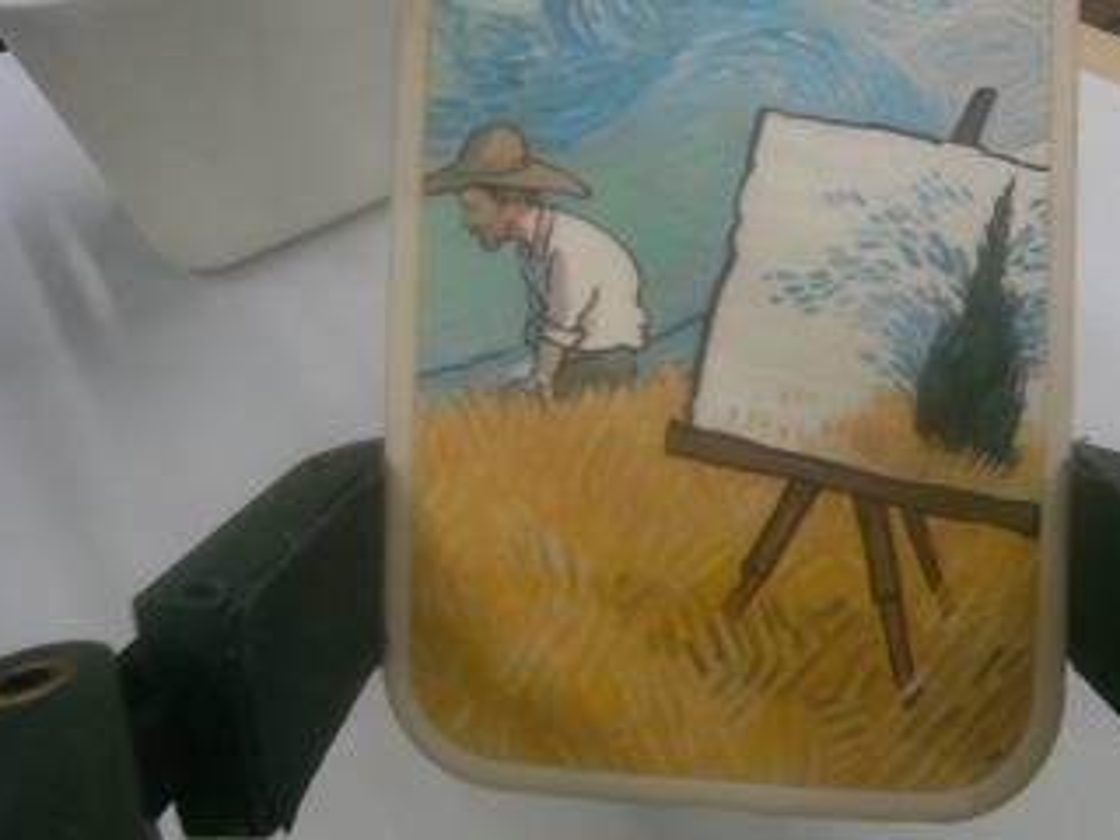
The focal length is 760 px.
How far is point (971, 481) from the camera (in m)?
0.077
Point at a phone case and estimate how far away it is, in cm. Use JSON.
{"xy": [729, 313], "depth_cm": 7.6}
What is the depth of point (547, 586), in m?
0.077
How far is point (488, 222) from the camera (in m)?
0.077
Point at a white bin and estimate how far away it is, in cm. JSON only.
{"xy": [222, 96], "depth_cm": 23.0}
